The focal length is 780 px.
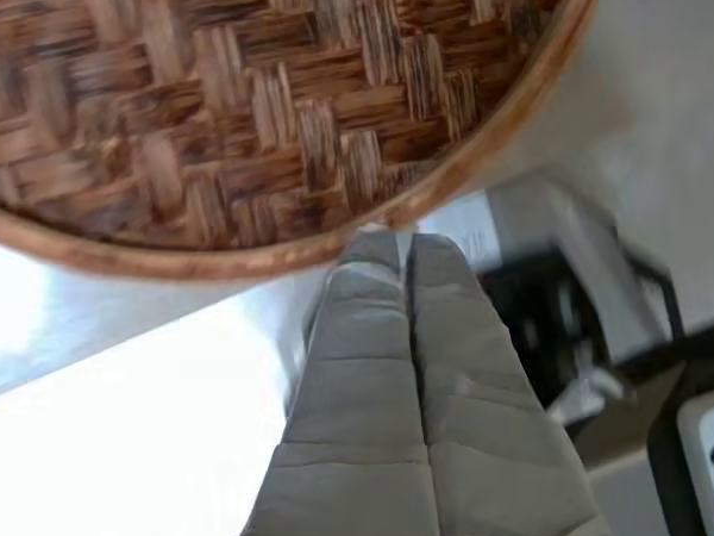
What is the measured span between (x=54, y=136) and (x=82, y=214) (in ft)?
0.087

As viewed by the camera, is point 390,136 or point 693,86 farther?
point 693,86

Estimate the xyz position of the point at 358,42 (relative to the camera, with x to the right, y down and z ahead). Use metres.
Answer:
(0.000, -0.075, 0.259)

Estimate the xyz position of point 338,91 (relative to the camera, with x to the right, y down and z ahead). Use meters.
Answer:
(-0.006, -0.059, 0.261)

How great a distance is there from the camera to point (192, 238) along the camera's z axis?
256 mm

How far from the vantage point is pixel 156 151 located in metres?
0.253

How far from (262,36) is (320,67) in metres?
0.021

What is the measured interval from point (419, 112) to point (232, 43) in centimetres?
6.6

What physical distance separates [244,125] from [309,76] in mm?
27

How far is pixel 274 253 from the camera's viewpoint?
0.258 m

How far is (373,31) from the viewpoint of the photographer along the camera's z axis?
0.259 m

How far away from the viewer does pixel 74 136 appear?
0.248m

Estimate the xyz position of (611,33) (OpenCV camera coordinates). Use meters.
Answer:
(0.125, -0.115, 0.387)

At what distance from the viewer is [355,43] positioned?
25.9 centimetres

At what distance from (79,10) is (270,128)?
70 mm

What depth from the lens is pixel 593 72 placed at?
38.9 centimetres

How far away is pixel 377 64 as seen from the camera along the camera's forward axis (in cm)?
26.1

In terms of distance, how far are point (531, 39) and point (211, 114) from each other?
111 millimetres

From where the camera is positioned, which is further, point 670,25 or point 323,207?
point 670,25

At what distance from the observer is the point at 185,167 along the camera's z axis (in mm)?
255
